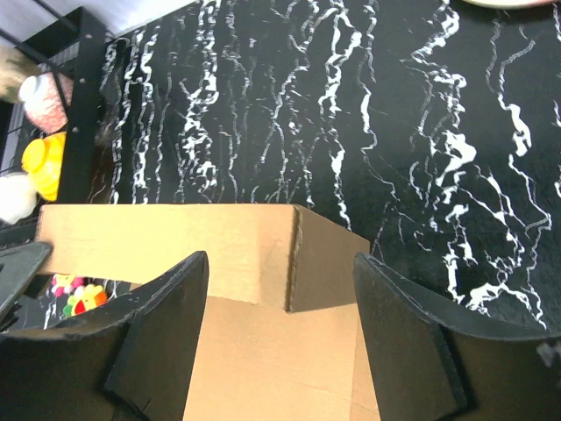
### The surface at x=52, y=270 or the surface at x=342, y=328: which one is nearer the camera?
The surface at x=52, y=270

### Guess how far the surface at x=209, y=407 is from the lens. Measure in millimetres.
~390 mm

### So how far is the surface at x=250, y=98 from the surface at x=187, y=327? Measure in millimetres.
~410 mm

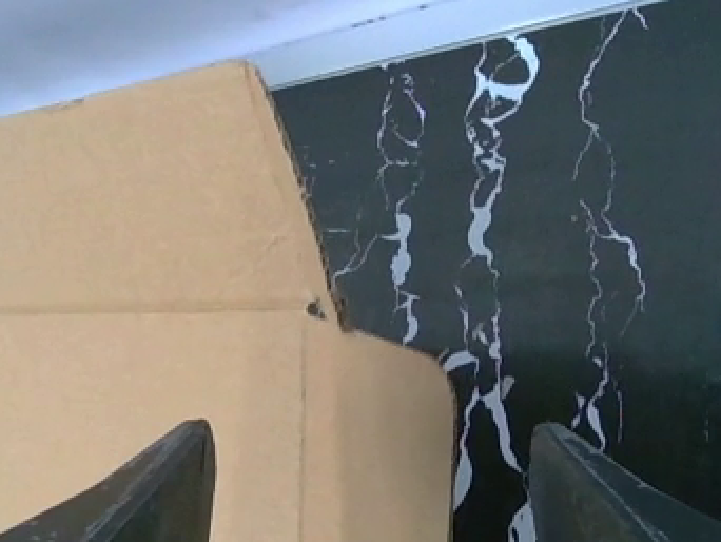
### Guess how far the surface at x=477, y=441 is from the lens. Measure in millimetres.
~276 mm

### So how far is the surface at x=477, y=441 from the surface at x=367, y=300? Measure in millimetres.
~73 mm

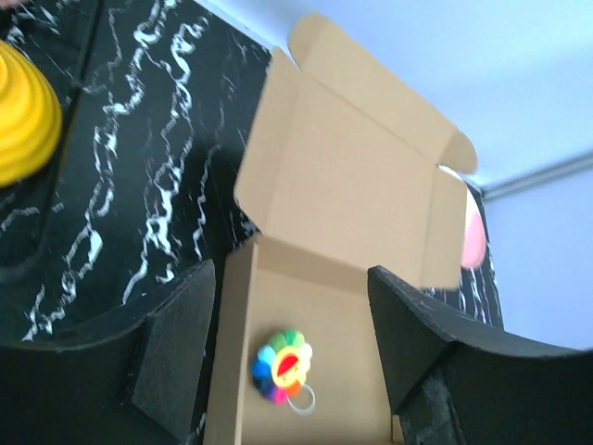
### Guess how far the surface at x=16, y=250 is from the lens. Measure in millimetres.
~268 mm

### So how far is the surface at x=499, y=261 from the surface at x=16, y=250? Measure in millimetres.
~883 mm

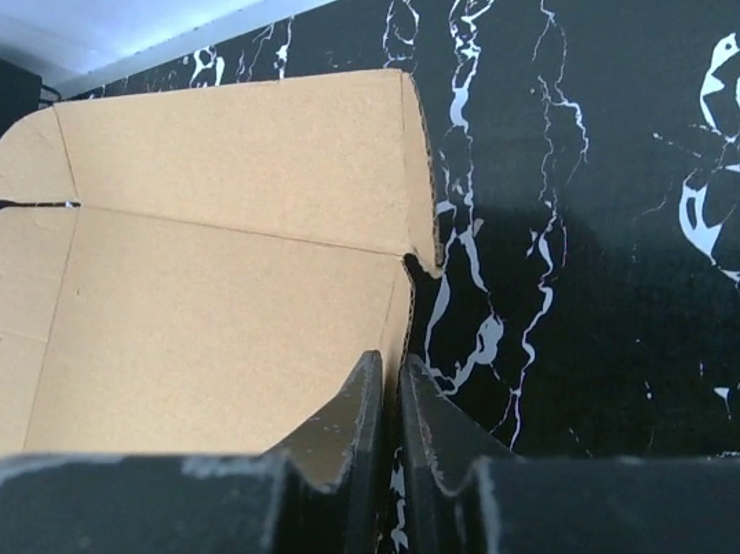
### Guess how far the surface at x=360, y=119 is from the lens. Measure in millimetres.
~181 mm

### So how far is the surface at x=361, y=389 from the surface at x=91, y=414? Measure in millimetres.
~187 mm

